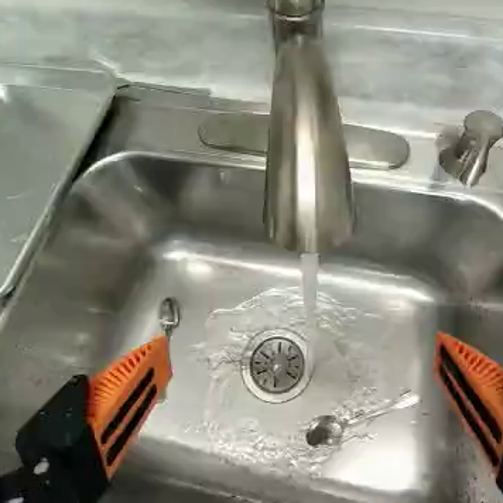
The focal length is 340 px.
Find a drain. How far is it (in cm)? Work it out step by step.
Location: (276, 363)
Opposite edges: (266, 331), (284, 401)
Size in pixels = √((284 - 266)² + (401 - 331)²) = 72 px
Actual size ≈ 10.7 cm
Distance from the camera = focal length × actual size / size in pixels = 340 × 10.7 / 72 = 50.5 cm
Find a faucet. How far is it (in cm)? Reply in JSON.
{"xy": [307, 166], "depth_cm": 16.7}
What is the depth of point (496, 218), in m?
0.37
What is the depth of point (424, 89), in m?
0.40
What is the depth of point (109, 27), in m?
0.40
